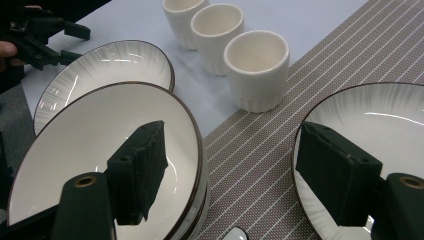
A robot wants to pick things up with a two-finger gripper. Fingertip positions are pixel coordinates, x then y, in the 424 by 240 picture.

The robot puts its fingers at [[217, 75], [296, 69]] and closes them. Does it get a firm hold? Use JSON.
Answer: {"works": true}

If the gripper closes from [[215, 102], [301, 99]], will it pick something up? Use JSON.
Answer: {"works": false, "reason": "slips"}

